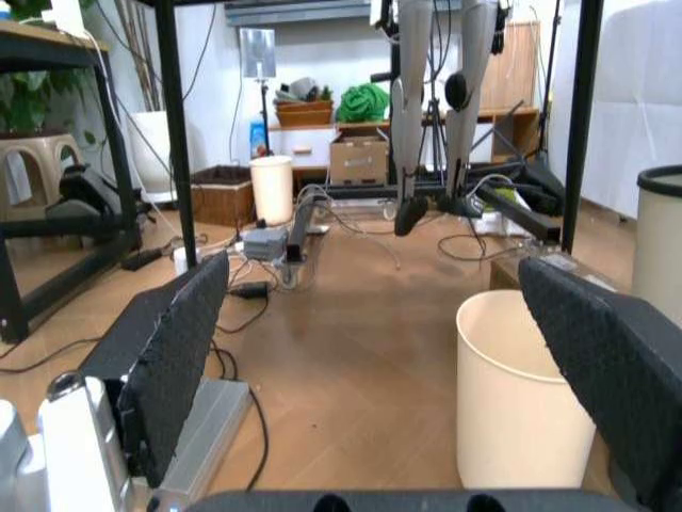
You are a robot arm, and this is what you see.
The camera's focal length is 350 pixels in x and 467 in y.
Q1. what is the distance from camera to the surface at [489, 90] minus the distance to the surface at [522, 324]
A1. Close to 1.59 m.

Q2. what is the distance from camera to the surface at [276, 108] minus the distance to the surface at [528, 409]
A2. Close to 1.80 m.

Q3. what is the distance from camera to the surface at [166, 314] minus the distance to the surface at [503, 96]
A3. Close to -2.16 m.

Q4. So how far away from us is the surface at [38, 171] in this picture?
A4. Approximately 2.06 m.

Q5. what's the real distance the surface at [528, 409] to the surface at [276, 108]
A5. Roughly 2.12 m.

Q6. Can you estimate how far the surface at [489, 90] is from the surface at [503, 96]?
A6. It comes to 0.10 m.

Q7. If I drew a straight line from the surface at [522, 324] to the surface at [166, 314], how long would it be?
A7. Just about 0.68 m.

